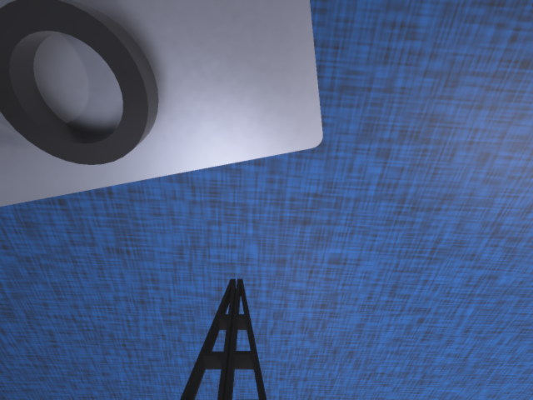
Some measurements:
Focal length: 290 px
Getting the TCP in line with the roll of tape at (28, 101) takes 16.1 centimeters left and 7.7 centimeters up.
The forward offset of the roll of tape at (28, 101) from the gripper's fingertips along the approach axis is 11.0 centimeters.
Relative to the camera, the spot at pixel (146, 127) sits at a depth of 22.2 centimeters.
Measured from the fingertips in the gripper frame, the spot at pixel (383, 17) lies 10.2 centimeters right, 13.1 centimeters up and 12.5 centimeters forward.
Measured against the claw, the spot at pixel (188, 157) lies left.
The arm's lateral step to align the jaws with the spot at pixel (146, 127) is 7.5 centimeters left.
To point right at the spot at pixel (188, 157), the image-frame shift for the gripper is up.
